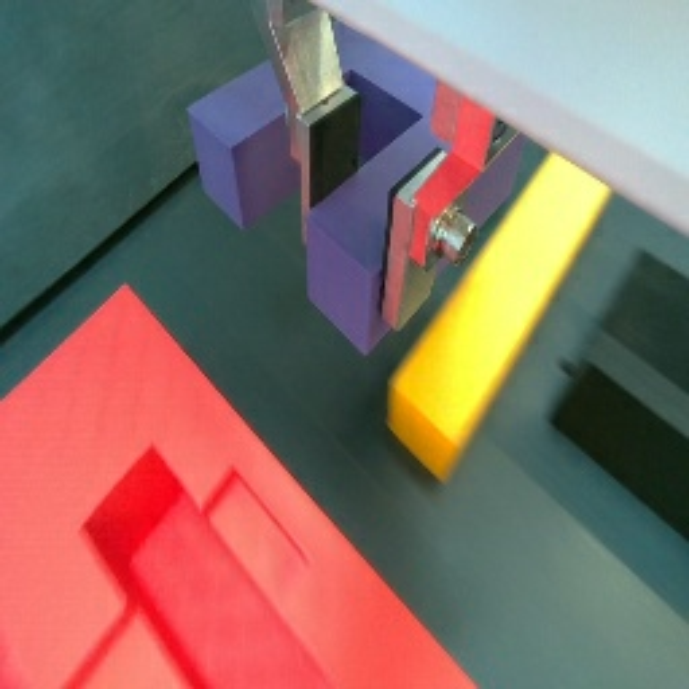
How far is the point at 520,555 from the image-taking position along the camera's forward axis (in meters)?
0.204

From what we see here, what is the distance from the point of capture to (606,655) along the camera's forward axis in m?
0.186

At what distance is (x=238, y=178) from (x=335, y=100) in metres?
0.054

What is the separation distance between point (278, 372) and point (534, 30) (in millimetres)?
203

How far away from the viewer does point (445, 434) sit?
191mm

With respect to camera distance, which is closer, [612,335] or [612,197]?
[612,335]

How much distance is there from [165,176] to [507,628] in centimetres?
29.9

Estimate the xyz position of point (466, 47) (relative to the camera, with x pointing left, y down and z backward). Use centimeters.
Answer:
(-2.0, -3.5, -6.5)

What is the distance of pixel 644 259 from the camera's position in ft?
0.764

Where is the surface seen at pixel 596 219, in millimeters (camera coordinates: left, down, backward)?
(-181, -67, -292)

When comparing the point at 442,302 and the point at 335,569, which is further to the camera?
the point at 442,302

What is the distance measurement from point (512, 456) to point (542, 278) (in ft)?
0.242

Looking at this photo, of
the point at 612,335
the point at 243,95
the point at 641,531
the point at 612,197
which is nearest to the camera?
the point at 243,95

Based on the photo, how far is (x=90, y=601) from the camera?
149mm

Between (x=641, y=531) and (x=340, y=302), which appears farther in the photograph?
(x=641, y=531)

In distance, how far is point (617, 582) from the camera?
0.198 metres

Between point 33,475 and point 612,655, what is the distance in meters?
0.254

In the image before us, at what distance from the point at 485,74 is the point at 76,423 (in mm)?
183

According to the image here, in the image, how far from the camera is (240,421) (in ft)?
0.578

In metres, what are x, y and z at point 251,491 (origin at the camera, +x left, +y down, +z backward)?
(0.034, 0.043, -0.167)

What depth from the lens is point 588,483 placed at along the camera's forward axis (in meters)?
0.218

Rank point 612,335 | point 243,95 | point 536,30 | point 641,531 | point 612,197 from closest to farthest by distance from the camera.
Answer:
point 536,30
point 243,95
point 641,531
point 612,335
point 612,197

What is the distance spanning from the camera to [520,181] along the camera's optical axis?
311 mm
